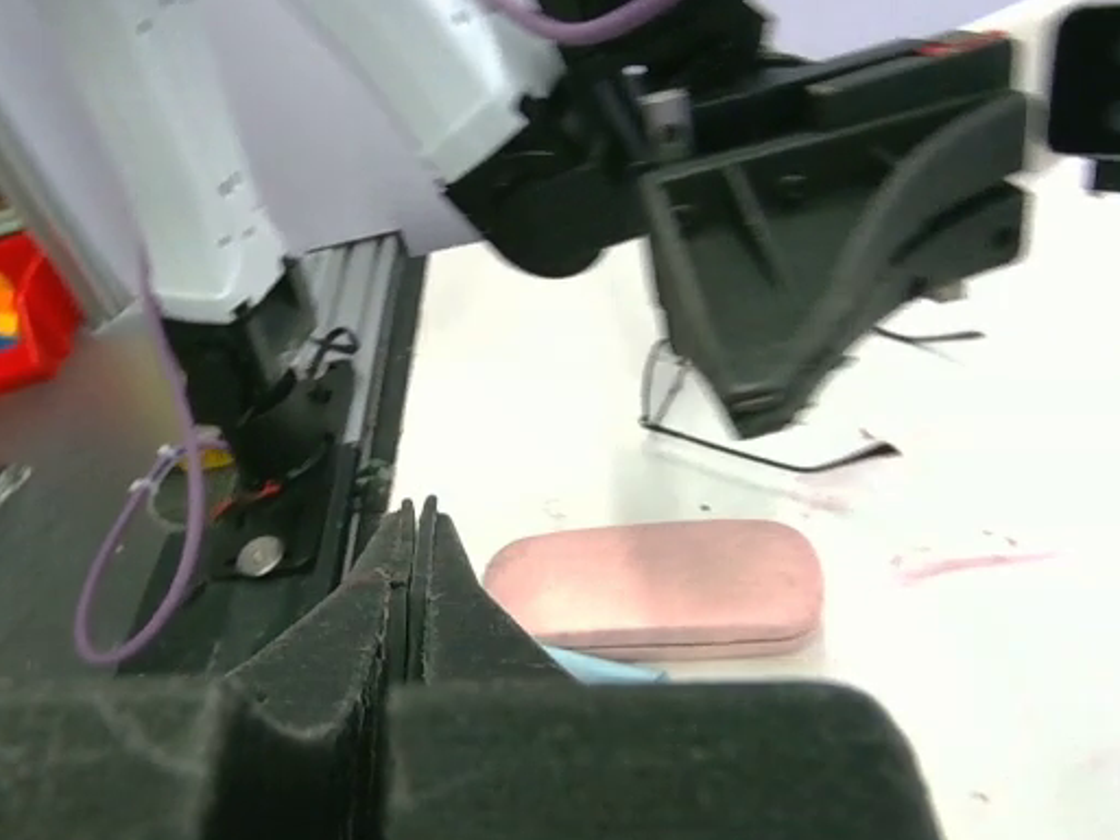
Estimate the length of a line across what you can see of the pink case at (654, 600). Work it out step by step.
True span: about 6.3 cm
Edge pixels: (651, 525), (657, 660)
Span in pixels = sqrt((657 - 651)^2 + (660 - 525)^2) = 135 px
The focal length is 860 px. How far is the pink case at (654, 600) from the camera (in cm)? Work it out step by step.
Depth = focal length * true span / span in pixels = 860 * 6.3 / 135 = 40.1 cm
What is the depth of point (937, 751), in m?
0.34
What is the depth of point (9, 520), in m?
0.62
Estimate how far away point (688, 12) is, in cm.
27.8
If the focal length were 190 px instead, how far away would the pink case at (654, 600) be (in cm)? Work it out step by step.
Depth = focal length * true span / span in pixels = 190 * 6.3 / 135 = 8.9 cm
